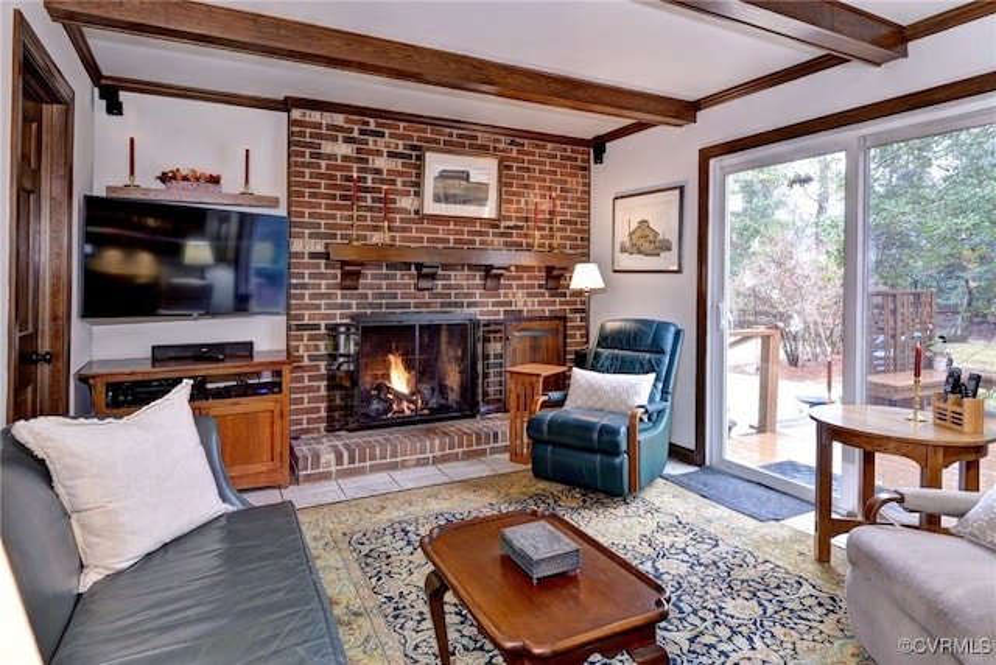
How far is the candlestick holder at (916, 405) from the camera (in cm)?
252.1
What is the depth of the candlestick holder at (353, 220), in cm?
409.8
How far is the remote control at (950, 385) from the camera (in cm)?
243.2
